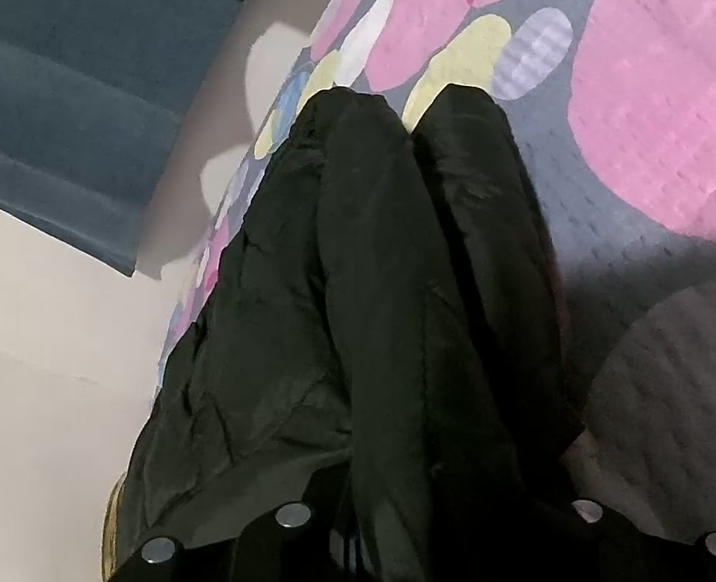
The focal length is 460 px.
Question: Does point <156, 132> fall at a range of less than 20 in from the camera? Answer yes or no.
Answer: no

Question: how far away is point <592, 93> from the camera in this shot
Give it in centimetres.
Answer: 12.9 cm

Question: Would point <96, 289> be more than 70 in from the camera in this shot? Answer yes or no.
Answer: no

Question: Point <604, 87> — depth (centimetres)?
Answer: 12.5 cm

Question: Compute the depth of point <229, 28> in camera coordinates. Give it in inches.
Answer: 25.8 in

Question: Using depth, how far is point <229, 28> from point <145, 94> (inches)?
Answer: 6.9 in

